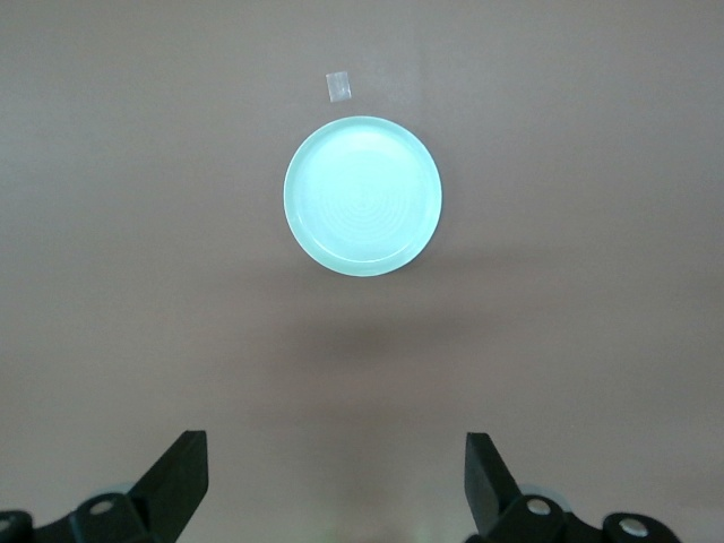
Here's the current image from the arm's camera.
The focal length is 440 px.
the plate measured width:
7.3in.
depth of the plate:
20.4in.
